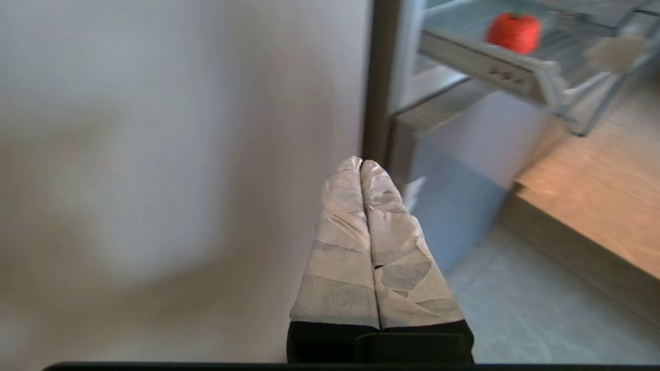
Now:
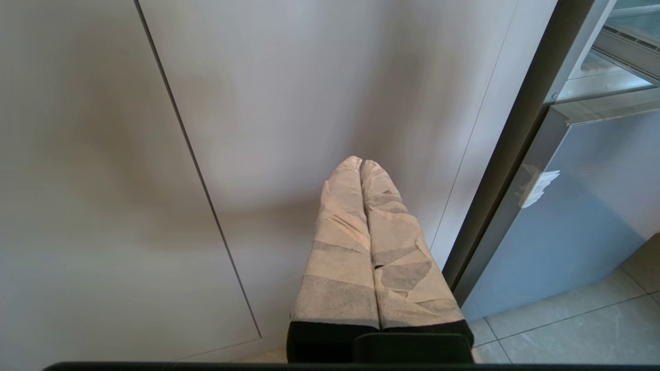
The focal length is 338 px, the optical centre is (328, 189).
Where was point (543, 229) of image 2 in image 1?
[426, 227]
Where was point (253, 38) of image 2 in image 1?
out of view
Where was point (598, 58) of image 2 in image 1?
[423, 60]
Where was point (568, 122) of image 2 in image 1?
[417, 133]
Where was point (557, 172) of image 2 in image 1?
[422, 178]
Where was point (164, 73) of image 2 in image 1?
out of view
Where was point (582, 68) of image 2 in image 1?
[413, 73]
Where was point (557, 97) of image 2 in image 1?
[398, 106]
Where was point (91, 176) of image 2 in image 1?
out of view
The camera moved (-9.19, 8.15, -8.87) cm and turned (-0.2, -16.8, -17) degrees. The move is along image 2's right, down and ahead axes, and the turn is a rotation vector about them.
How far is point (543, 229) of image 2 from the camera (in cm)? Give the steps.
Same point in image 1: (426, 227)
Lens distortion: small
Corrected for the turn = (426, 227) rotated by (0.2, 16.8, 17) degrees = (527, 278)
Parallax in y = 278 - 229 = 49 px
Pixels from centre = 278 - 189 = 89 px
Depth = (focal length · move down - pixels from centre · move ahead) / parallax = (338 · 8.15 - 89 · (-8.87)) / 49 = (2754.7 - (-789.43)) / 49 = 3544.13 / 49 = 72.3 cm
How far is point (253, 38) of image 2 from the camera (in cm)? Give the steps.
Same point in image 1: out of view, so can't triangulate
Estimated depth ≈ 37.3 cm
